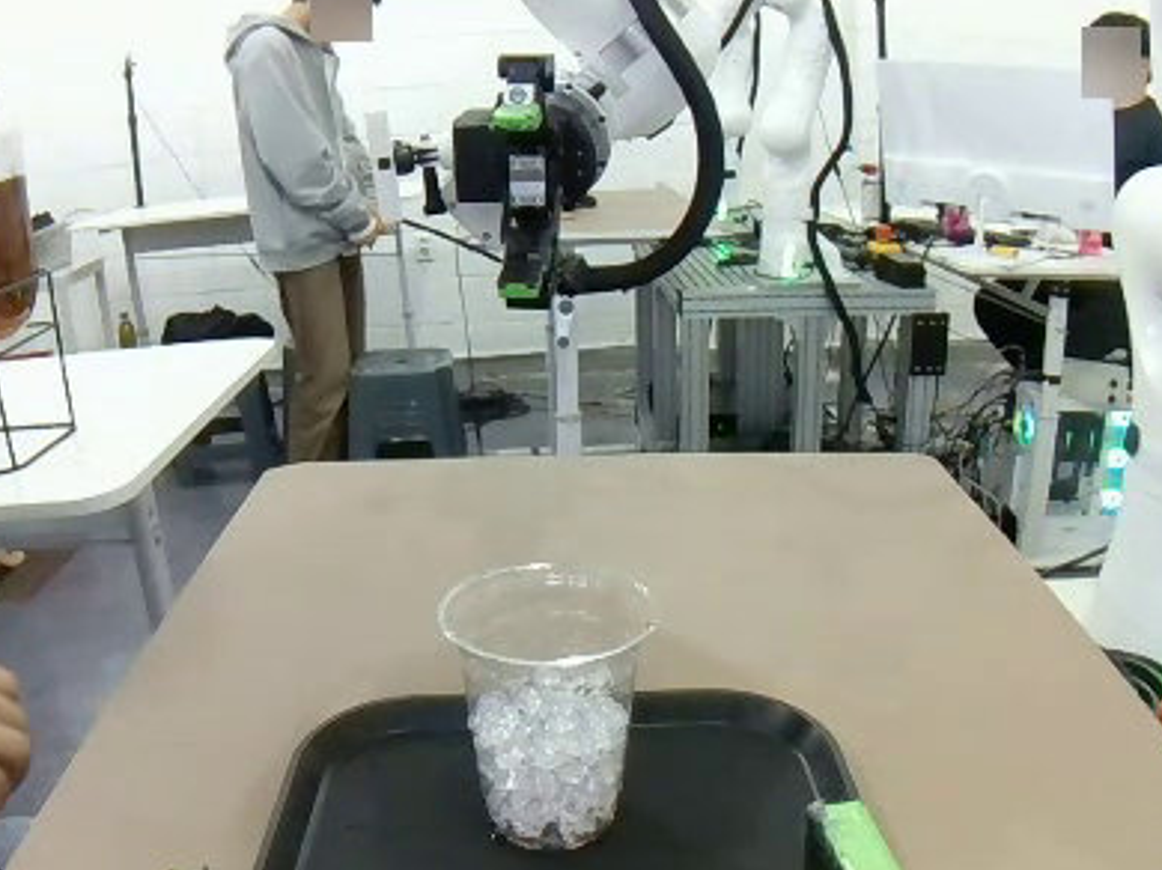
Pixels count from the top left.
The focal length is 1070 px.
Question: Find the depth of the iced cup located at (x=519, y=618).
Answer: 18.4 in

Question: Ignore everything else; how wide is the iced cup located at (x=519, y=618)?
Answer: 2.7 in

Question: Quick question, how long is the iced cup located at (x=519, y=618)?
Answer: 4.8 in

